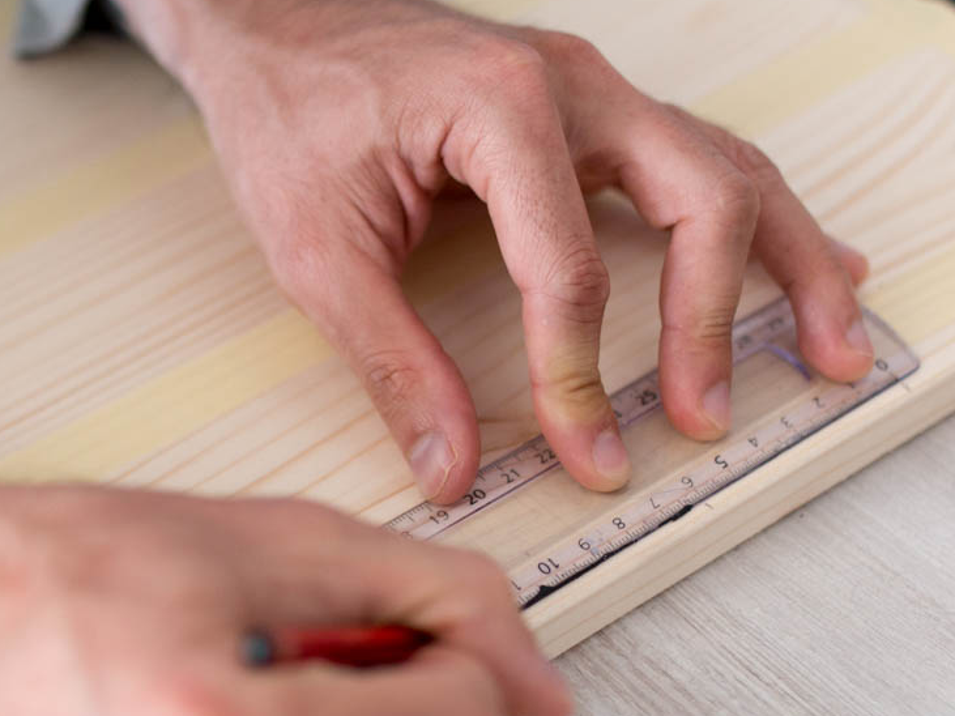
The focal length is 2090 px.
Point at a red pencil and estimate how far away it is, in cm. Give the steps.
Position in the image: (333, 644)
Edges: (242, 648), (430, 642)
Size in the image = √((430 - 242)² + (648 - 642)²) = 188 px
Actual size ≈ 4.0 cm
Distance from the camera = focal length · actual size / size in the image = 2090 · 4.0 / 188 = 44.5 cm
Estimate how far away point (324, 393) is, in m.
0.60
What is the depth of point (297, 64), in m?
0.62
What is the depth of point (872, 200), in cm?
63.5
